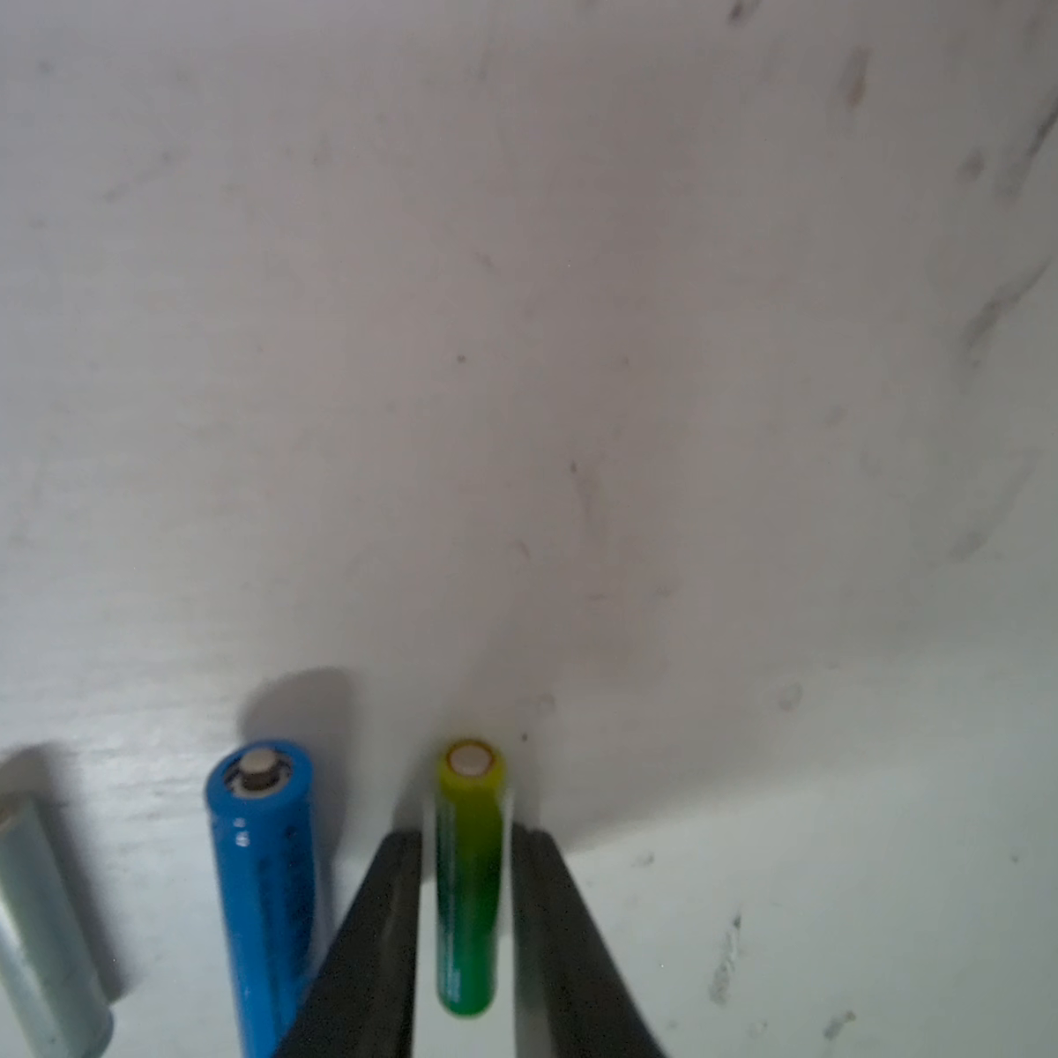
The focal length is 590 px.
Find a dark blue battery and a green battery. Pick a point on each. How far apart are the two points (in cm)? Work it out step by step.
Dark blue battery: pixel (261, 780), depth ≈ 7.8 cm
Green battery: pixel (473, 765), depth ≈ 8.4 cm
Gap across the image ≈ 2.8 cm
Depth gap = 8.4 − 7.8 = 0.6 cm
Total distance = √(gap across the image² + depth gap²) = √(2.8² + 0.6²) = 2.9 cm
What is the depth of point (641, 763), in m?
0.09
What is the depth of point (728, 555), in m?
0.09
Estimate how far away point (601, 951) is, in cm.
6.9
